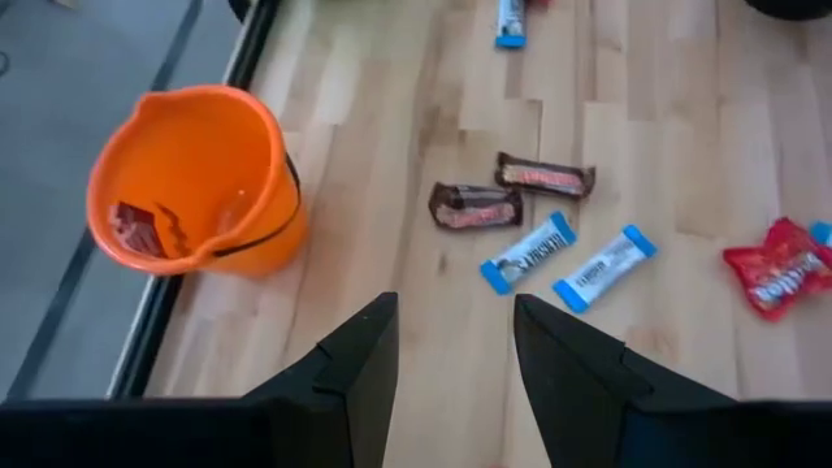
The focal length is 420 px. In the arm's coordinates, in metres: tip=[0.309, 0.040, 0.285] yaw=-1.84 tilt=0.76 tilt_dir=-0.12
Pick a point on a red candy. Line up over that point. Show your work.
Red candy: pixel (134, 226)
Spot straight below the gripper: (479, 385)
Gap right in the picture ~ -0.286 m
Gap up in the picture ~ 0.127 m
Picture right, in the arm's axes = (cos(yaw), sin(yaw)) = (cos(-1.84), sin(-1.84)) = (-0.266, -0.964)
Picture up, in the arm's axes = (-sin(yaw), cos(yaw)) = (0.964, -0.266)
Move = gap right * picture right + gap up * picture up = -0.286 * (-0.266, -0.964) + 0.127 * (0.964, -0.266) = (0.199, 0.242) m
Target = tip + move = (0.309, 0.040) + (0.199, 0.242) = (0.508, 0.282) m
Length of the move = sqrt(0.199**2 + 0.242**2) = 0.313 m
Lined up before moving (within 0.02 m)? 0.313 >= 0.02, so no
